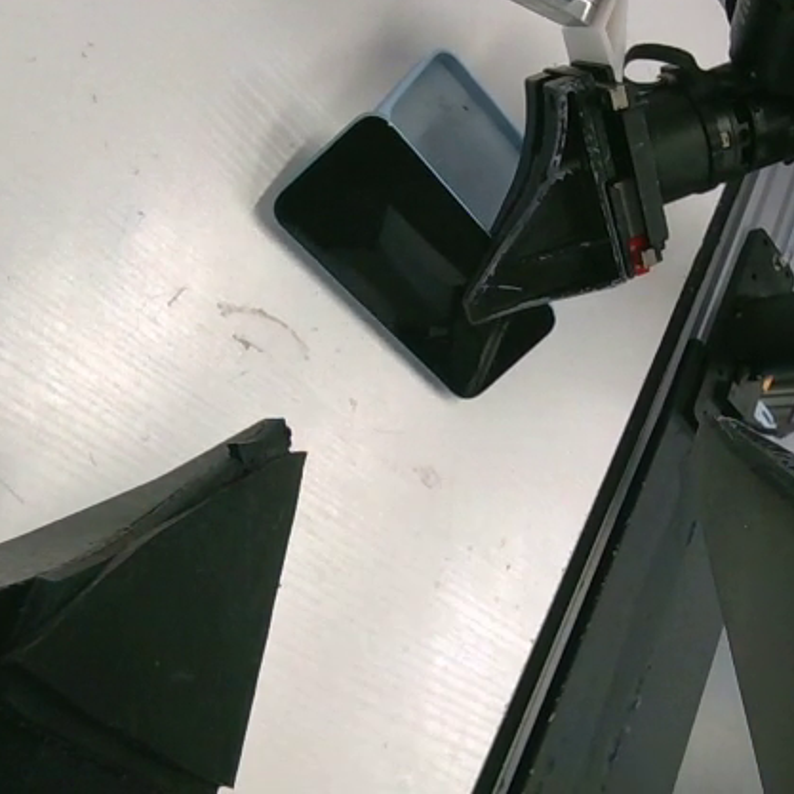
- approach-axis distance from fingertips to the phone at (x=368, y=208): 8.3 in
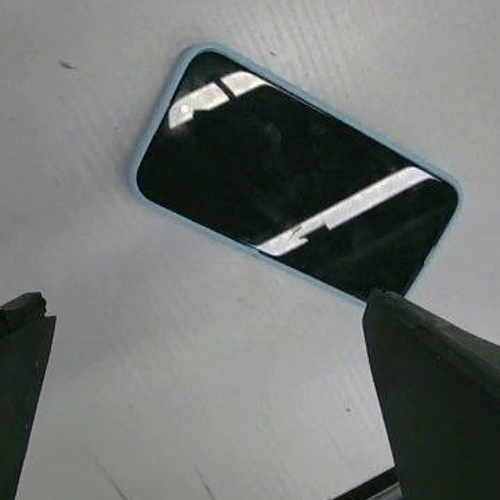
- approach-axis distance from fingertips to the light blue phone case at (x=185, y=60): 5.0 in
